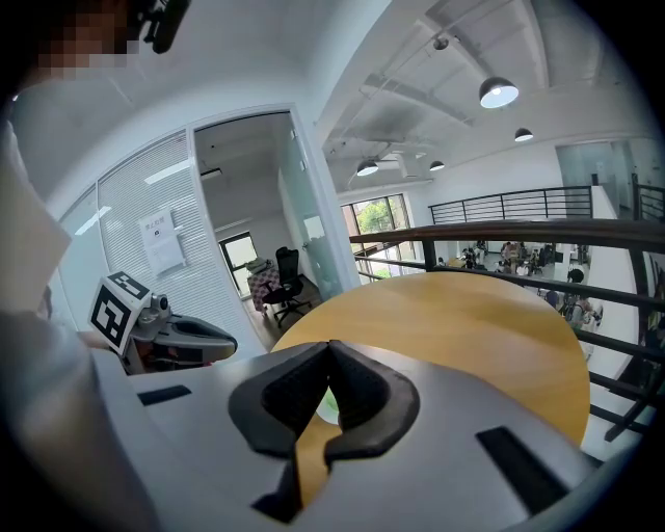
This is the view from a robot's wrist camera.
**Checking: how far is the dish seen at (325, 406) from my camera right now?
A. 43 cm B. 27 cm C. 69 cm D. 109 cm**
B. 27 cm

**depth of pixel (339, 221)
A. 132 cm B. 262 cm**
A. 132 cm

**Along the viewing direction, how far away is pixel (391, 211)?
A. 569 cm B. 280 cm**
A. 569 cm

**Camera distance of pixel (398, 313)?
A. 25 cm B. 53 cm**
B. 53 cm

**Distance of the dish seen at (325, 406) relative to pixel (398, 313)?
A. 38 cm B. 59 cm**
A. 38 cm

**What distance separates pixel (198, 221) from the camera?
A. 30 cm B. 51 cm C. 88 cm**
C. 88 cm

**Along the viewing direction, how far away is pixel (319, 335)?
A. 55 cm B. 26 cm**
A. 55 cm

